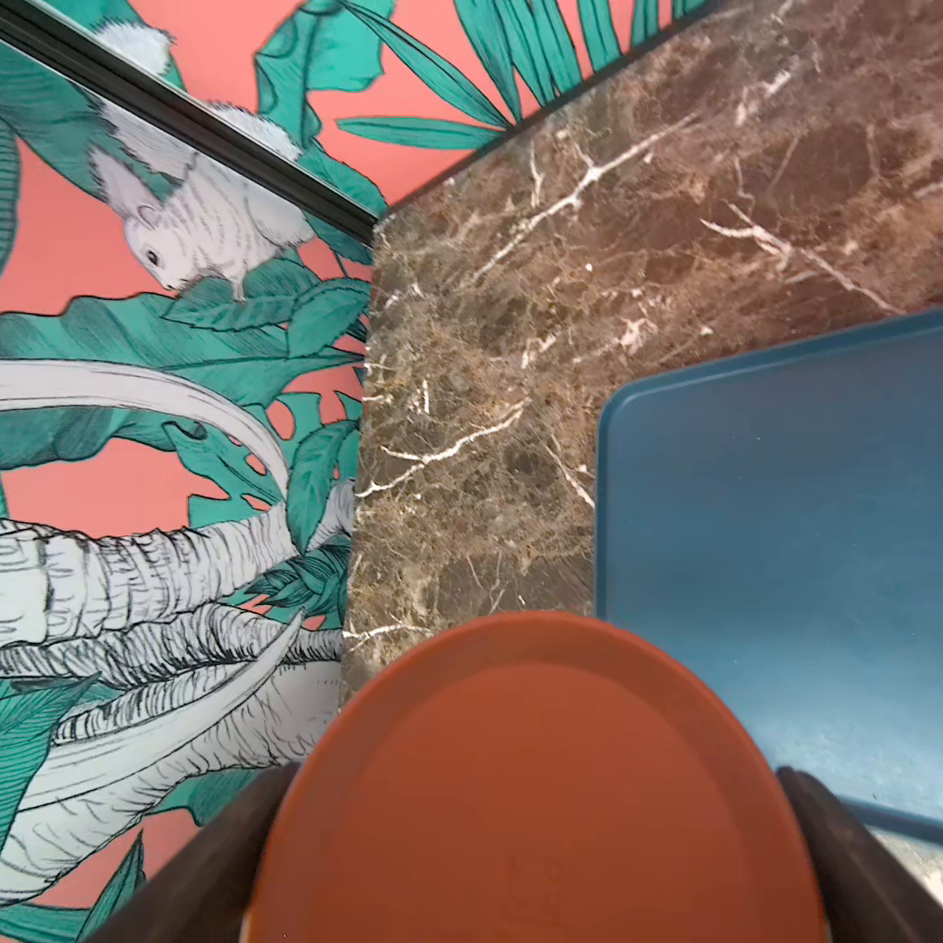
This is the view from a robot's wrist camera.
Q: how far the orange lid from gripper fingers
Round it. Say it as you would aloud.
A: two centimetres
